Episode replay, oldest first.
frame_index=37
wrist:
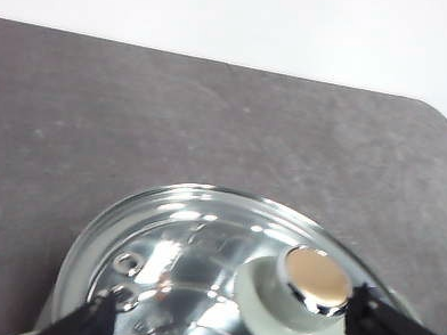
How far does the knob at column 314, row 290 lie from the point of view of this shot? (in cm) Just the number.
25.1
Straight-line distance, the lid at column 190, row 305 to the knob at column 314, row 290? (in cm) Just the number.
14.8
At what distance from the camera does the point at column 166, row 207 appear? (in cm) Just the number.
34.3
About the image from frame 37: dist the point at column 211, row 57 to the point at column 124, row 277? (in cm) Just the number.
58.8
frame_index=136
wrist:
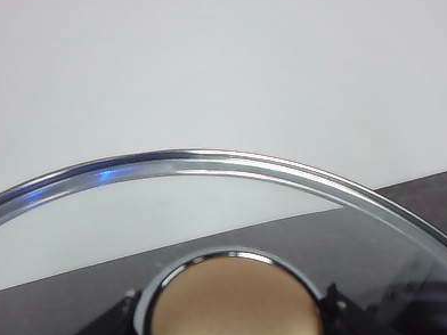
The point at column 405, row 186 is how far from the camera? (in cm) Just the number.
99.7
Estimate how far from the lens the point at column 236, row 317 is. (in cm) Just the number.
10.4
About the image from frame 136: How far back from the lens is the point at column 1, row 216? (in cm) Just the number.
20.1
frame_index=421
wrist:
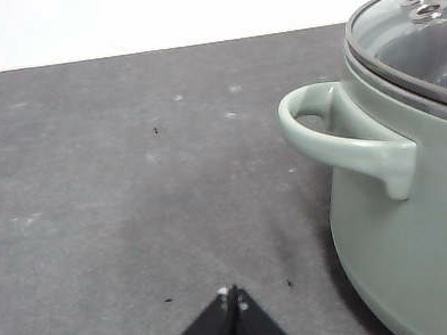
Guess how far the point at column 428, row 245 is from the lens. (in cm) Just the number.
20.1
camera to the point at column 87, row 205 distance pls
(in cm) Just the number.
41.2
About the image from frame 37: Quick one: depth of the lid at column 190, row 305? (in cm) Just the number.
37.6
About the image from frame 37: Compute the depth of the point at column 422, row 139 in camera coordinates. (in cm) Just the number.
98.1
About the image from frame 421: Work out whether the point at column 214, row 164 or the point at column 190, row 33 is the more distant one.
point at column 190, row 33
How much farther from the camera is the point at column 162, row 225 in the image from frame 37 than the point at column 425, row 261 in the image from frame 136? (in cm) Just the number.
14.6
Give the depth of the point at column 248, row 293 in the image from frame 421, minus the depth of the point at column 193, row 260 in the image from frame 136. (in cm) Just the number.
19.0
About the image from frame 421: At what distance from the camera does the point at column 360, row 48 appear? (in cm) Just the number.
23.8
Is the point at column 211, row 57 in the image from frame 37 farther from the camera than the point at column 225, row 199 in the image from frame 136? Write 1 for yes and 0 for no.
1
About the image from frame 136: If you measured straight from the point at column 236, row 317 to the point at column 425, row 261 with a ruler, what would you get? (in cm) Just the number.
11.7
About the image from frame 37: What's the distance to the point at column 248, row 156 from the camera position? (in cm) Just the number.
68.5
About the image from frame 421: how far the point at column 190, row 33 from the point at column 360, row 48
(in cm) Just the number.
55.8
